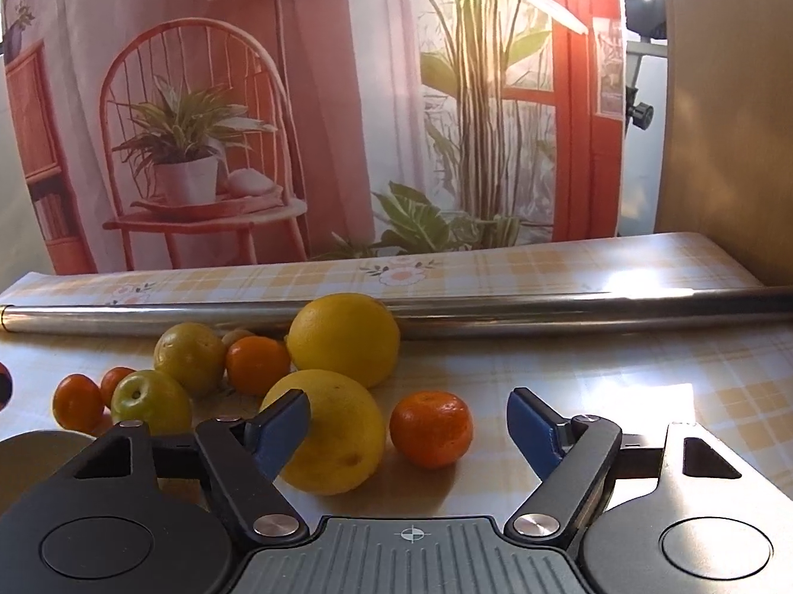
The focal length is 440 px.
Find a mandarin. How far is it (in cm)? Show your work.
Pixel: (431, 429)
Opposite edges: (431, 390), (431, 470)
Apparent size = 470 - 390 = 80 px
True size ~ 3.7 cm
Distance = focal length * true size / apparent size = 440 * 3.7 / 80 = 20.4 cm
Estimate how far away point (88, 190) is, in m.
0.72
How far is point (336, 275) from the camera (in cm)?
38.5
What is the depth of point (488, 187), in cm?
63.6
